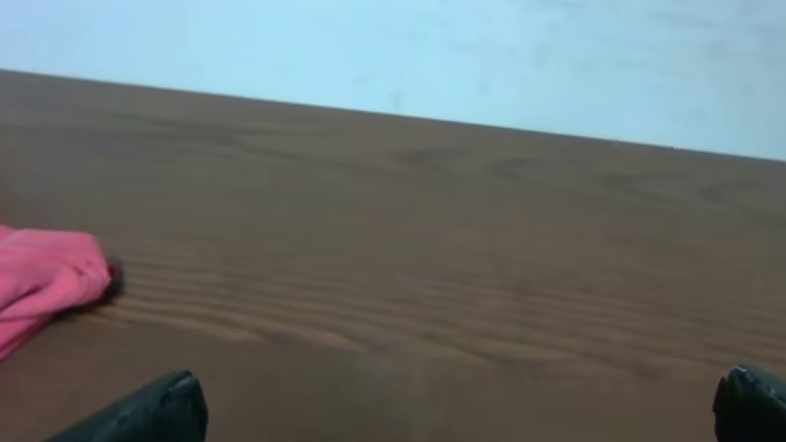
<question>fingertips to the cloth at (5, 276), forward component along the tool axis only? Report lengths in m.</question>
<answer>approximately 0.167 m</answer>
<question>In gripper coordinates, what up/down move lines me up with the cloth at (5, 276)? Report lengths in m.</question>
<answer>0.087 m down</answer>
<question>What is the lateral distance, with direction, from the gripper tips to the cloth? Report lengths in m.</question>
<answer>0.240 m left</answer>
